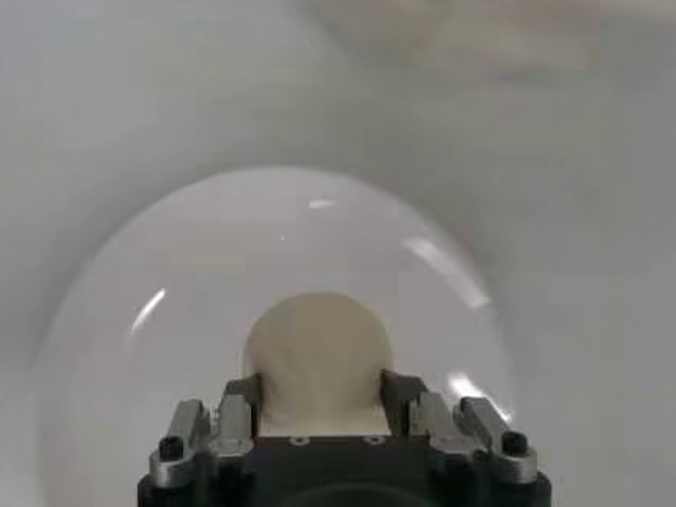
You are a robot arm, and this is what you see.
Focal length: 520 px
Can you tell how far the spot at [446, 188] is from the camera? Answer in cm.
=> The spot at [446, 188] sits about 39.4 cm away.
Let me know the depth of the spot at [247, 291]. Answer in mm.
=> Maybe 344 mm.
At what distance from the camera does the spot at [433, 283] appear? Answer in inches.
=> The depth is 14.5 in.
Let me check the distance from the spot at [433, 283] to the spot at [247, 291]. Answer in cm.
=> It's about 13.0 cm.
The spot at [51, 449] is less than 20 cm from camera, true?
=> no
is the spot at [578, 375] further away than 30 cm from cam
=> yes
